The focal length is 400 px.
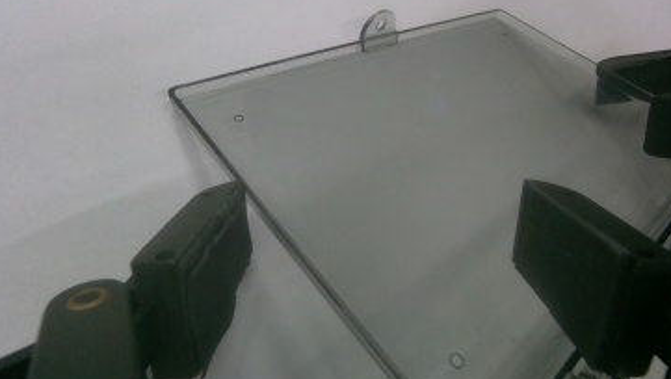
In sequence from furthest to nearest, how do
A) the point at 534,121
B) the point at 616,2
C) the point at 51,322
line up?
the point at 616,2 > the point at 534,121 > the point at 51,322

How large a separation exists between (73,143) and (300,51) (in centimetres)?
8.4

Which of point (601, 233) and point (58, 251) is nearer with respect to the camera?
point (601, 233)

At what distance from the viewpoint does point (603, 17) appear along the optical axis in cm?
27.1

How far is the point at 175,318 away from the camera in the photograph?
0.065m

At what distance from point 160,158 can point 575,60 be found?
23.1 cm

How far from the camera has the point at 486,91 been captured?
0.185 m

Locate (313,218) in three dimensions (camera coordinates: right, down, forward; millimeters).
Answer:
(-6, 8, 110)

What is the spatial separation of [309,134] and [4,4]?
0.099 meters

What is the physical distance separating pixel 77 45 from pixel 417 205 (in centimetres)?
11.7

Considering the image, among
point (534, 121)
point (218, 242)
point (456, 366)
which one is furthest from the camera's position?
point (534, 121)

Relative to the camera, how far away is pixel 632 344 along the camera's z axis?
6.1 centimetres

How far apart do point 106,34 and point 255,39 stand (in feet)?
0.160

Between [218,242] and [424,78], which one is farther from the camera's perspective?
[424,78]

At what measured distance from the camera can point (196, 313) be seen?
67 mm

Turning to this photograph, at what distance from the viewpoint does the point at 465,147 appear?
0.531 feet

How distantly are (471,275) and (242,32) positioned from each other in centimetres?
11.7

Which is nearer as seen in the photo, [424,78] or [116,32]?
[116,32]

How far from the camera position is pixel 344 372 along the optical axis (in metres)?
0.108

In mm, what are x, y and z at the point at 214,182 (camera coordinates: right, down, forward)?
(-32, -2, 108)

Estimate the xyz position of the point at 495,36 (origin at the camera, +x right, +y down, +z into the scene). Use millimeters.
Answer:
(85, -82, 211)

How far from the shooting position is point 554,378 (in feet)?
0.352

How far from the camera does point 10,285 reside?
92 millimetres
